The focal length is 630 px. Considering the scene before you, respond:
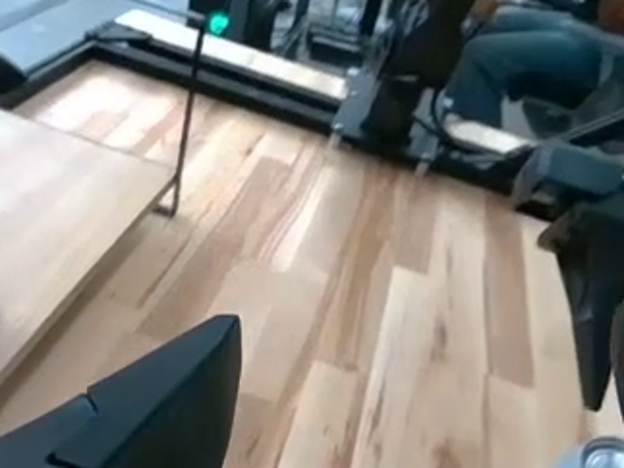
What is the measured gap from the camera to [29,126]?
0.548m

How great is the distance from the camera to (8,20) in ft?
9.511

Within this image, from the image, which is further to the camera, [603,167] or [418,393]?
[418,393]

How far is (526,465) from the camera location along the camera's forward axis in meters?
0.434

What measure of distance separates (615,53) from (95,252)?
1.918m

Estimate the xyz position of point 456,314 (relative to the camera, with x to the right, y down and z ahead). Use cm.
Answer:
(12.9, 7.1, 54.8)

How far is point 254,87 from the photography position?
0.783 m

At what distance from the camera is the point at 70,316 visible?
0.453 meters

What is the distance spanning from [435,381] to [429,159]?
0.329m

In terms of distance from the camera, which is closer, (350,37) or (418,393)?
(418,393)

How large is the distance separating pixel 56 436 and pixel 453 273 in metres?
0.553

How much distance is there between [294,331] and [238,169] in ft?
0.751

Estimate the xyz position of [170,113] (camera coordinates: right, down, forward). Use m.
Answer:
(-0.158, -0.136, 0.719)

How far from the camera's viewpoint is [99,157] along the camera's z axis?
0.534 m

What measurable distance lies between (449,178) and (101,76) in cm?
42.8

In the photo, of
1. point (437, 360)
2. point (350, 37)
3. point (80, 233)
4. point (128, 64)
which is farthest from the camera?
point (350, 37)

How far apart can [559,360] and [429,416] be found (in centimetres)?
15.3

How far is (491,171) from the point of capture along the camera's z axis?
73.3cm

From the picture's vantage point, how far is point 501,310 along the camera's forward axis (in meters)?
0.567

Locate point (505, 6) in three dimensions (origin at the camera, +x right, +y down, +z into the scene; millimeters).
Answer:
(598, -702, 1893)

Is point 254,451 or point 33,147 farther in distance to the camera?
point 33,147

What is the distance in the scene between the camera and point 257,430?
412mm

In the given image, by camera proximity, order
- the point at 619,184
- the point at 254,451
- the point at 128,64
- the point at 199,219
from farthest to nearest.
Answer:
1. the point at 128,64
2. the point at 199,219
3. the point at 254,451
4. the point at 619,184
